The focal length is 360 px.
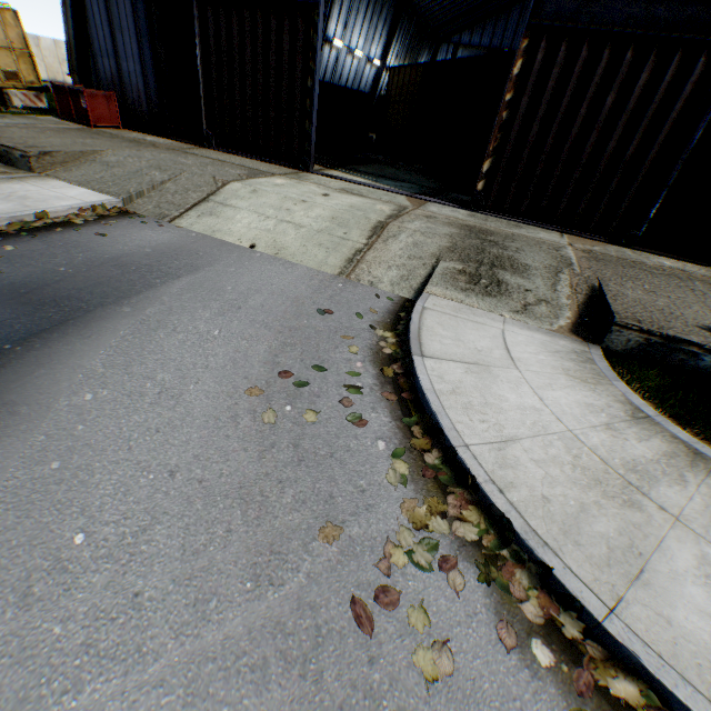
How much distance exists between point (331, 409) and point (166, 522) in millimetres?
1855

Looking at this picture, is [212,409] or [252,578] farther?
[212,409]

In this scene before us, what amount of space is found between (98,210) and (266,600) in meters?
9.12

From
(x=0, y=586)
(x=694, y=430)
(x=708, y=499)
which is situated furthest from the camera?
(x=694, y=430)

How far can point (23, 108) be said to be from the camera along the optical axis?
64.6 ft

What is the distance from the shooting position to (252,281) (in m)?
6.34

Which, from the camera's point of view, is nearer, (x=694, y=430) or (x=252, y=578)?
(x=252, y=578)

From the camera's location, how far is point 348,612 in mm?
2400

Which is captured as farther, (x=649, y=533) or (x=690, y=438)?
(x=690, y=438)

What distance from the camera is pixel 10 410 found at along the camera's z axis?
3344 mm

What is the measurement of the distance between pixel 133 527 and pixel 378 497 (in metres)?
1.92

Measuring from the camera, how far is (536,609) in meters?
2.58

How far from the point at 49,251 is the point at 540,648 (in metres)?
8.43

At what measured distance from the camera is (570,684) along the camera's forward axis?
7.39 feet

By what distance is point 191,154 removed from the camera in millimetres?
12008

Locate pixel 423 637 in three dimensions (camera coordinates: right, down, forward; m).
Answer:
(0.45, 1.86, 2.35)

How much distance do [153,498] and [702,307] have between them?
29.9ft

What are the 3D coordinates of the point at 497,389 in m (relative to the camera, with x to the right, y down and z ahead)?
(1.75, 0.42, 4.40)

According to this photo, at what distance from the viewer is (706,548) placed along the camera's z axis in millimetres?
2979

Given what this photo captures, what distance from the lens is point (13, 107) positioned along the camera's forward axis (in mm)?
19891

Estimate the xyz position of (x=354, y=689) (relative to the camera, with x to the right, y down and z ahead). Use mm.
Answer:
(-3, 1961, 2088)

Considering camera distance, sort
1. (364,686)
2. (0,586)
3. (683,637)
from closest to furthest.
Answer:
(364,686)
(0,586)
(683,637)

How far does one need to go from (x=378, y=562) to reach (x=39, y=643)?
210 cm
